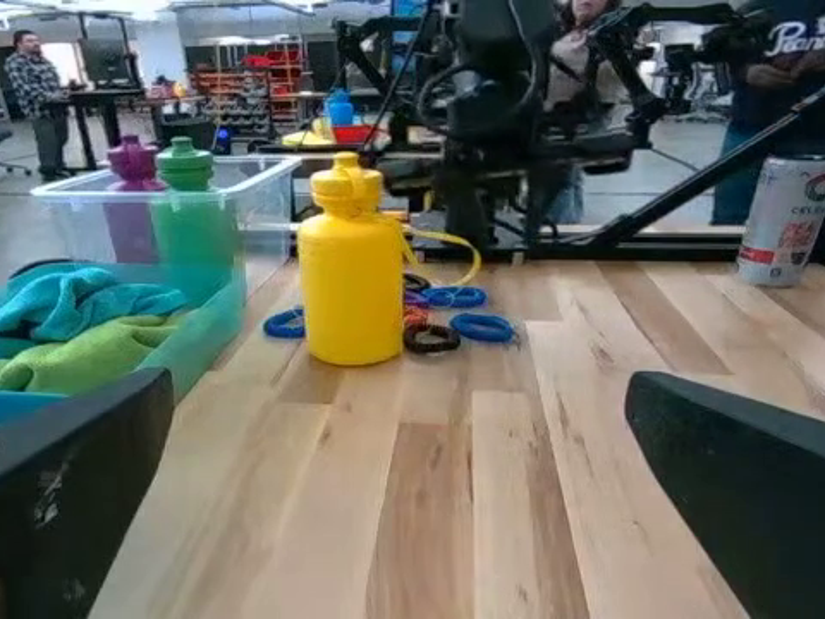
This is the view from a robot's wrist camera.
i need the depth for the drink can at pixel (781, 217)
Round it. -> 62 centimeters
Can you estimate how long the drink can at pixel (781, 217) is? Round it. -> 15 centimeters
